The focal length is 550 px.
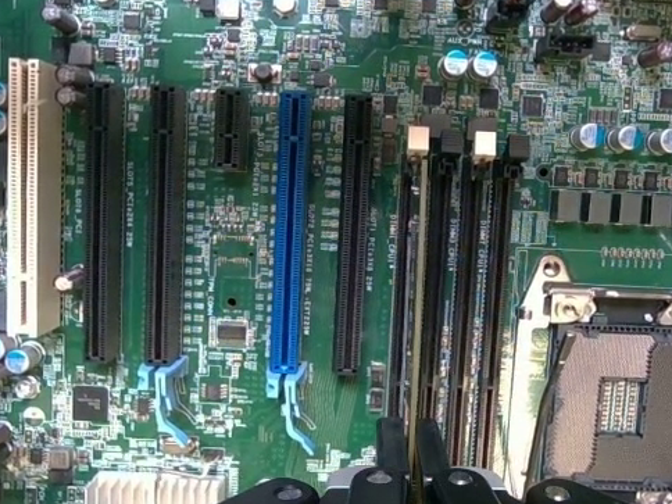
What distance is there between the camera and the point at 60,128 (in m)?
0.179

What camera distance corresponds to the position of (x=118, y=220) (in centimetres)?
18.3

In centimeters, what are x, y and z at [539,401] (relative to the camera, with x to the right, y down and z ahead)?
(7.1, 5.2, 18.8)

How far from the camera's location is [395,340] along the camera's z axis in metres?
0.188

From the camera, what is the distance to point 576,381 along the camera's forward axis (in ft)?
0.610

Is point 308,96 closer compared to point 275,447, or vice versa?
point 308,96

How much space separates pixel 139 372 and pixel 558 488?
0.131 meters

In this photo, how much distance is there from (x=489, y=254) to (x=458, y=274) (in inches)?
0.48

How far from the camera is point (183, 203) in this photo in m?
0.184

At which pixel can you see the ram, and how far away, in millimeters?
(414, 304), 186 millimeters

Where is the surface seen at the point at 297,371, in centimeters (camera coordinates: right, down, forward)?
(-1.2, 3.9, 18.2)

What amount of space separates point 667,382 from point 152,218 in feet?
0.604

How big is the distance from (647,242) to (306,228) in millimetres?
117

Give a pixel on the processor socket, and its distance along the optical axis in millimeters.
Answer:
(622, 401), 187 millimeters

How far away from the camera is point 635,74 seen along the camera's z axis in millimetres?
175

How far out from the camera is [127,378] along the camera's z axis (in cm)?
19.3

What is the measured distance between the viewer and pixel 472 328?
7.30 inches
